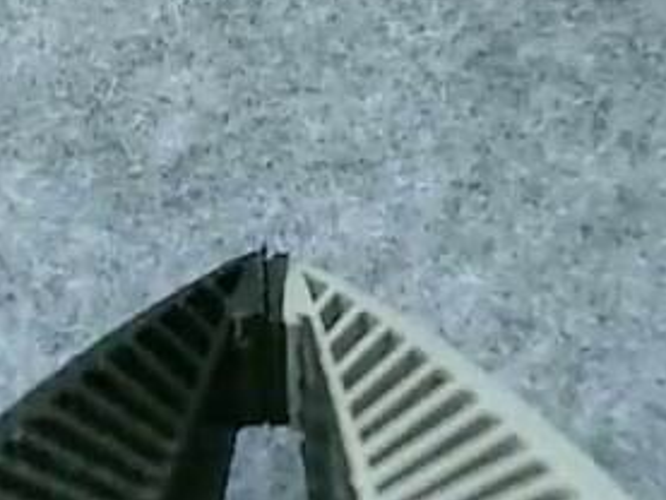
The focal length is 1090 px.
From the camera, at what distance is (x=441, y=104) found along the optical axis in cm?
12.8

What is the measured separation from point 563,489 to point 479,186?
0.155ft

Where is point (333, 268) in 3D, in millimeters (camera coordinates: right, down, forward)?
(0, 2, 131)

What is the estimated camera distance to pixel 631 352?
127mm

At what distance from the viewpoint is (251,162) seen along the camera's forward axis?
0.431 feet

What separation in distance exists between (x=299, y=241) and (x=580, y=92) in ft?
0.12

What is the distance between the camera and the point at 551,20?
0.410ft

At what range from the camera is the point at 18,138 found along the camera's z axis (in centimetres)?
13.6

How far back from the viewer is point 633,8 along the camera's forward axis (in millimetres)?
124

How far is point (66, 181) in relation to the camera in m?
0.14

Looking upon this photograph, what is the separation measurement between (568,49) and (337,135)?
29 millimetres

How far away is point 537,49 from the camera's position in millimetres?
126

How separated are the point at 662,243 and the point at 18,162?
78 mm

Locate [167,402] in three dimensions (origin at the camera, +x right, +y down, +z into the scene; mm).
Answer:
(-15, 14, 101)

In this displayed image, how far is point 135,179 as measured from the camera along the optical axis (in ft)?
0.44

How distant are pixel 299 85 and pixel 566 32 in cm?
3.2

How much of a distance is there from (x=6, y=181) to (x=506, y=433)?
74 mm

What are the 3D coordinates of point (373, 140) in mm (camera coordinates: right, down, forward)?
(5, -13, 129)
